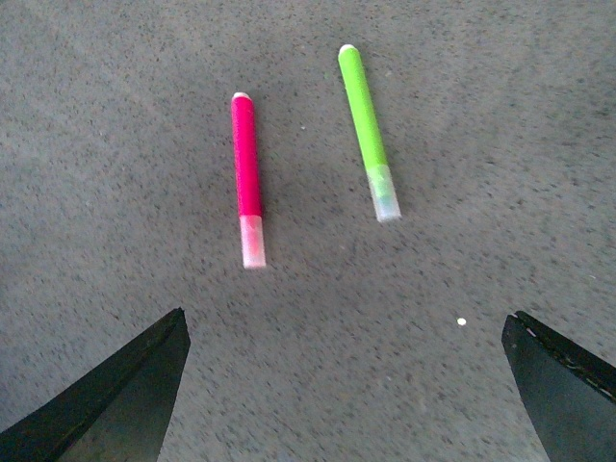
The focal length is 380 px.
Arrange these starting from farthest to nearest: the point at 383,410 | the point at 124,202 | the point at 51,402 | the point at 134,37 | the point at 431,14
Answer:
the point at 134,37
the point at 124,202
the point at 431,14
the point at 383,410
the point at 51,402

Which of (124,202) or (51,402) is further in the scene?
(124,202)

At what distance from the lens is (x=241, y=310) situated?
0.268 meters

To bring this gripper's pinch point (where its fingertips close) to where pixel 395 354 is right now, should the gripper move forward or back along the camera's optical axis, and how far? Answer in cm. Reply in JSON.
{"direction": "forward", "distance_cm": 14.0}

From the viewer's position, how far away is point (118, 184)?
31.0 cm

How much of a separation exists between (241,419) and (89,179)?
0.228 meters

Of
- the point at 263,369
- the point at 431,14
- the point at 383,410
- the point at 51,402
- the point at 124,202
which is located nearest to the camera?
the point at 51,402

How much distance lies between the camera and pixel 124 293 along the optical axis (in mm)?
289

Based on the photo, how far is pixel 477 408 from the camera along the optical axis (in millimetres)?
225

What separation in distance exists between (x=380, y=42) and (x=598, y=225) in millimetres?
193

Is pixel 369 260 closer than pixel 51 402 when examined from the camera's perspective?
No

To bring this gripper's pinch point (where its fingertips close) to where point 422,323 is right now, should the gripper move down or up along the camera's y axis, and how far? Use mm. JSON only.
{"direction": "down", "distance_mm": 33}

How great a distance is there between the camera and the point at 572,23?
0.850ft

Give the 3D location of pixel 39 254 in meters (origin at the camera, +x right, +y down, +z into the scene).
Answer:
(-0.221, 0.015, 0.312)

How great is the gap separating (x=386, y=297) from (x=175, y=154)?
0.197 metres

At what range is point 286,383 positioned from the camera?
0.252 meters

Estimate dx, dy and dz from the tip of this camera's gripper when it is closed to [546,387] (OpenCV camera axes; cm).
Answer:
(4.4, 1.1, -1.8)

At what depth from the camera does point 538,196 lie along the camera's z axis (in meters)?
0.242

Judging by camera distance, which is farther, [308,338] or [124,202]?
[124,202]

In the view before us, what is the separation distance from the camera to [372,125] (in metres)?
0.265

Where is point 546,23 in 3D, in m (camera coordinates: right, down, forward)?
(0.164, -0.147, 0.263)

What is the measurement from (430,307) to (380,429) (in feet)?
0.267

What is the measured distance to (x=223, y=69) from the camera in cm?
31.2

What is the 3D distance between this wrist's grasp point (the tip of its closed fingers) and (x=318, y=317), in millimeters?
159

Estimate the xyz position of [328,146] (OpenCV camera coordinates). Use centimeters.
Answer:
(1.5, -6.5, 27.9)

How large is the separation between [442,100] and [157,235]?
9.11 inches

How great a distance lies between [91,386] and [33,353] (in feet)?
0.955
